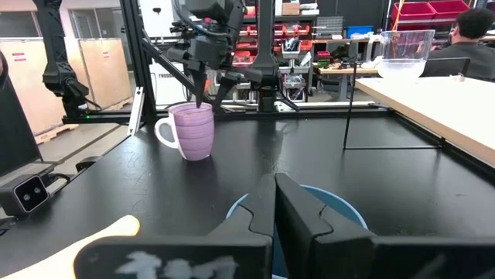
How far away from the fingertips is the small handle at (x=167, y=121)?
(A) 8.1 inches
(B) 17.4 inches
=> (B) 17.4 inches
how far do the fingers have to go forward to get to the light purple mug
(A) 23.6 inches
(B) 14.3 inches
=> (B) 14.3 inches
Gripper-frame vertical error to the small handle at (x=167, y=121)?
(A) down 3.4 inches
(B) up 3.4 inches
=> (A) down 3.4 inches
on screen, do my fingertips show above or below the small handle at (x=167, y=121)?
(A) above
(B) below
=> (B) below
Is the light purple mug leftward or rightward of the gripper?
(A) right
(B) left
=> (B) left
